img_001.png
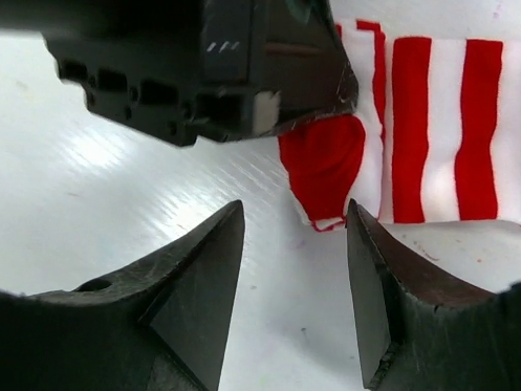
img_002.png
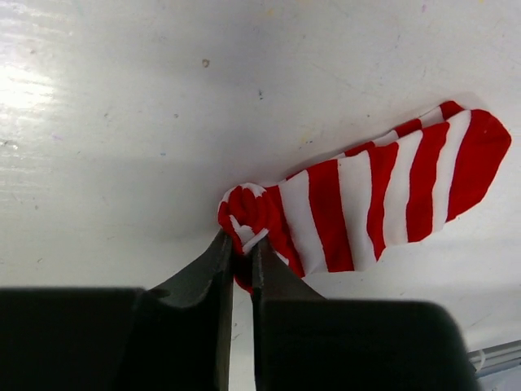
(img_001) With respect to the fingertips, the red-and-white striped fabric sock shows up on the right side of the frame.
